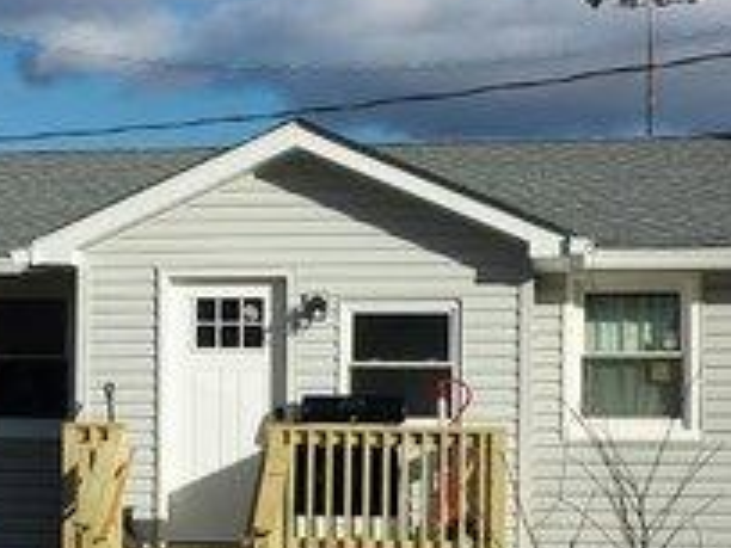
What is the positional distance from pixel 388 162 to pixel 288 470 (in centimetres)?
230

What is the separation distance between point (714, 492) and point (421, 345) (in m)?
2.29

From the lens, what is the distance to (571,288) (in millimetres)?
13340

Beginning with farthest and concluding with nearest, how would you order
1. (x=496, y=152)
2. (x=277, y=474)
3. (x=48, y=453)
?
(x=496, y=152) > (x=48, y=453) > (x=277, y=474)

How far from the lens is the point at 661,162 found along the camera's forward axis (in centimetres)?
1569

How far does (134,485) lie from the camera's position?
12797 mm

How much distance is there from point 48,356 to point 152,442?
139 centimetres

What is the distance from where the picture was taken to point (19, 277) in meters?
13.7

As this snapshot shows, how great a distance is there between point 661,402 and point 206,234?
3.40 metres

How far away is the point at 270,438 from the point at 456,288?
1.88 m

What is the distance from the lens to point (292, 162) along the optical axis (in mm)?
12947

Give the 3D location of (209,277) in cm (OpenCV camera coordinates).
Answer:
(-108, 2, 1298)

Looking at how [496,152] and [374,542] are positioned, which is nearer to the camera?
[374,542]

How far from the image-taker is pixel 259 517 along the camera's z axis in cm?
1112

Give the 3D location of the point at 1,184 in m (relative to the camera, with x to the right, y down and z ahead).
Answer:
(-3.12, -0.78, 15.96)

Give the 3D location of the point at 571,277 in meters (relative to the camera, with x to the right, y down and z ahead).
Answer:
(1.42, 0.03, 13.32)

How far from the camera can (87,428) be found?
12.2 metres

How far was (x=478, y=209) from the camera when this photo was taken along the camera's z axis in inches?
494

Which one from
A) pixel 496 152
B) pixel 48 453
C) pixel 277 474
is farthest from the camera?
pixel 496 152

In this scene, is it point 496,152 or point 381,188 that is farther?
point 496,152

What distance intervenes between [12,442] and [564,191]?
4684mm

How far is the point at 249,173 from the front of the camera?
13.0 meters

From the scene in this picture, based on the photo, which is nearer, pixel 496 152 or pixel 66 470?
pixel 66 470
